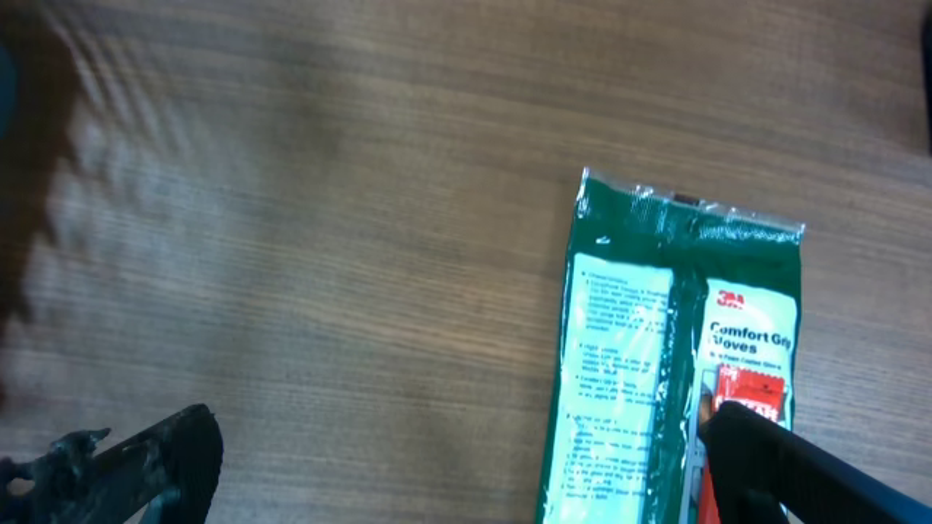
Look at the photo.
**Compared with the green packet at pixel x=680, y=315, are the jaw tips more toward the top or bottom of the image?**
Bottom

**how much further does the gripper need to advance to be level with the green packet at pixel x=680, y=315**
~5.1 inches

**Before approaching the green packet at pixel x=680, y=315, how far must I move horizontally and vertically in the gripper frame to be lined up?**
Right 4.2 inches, then down 2.2 inches

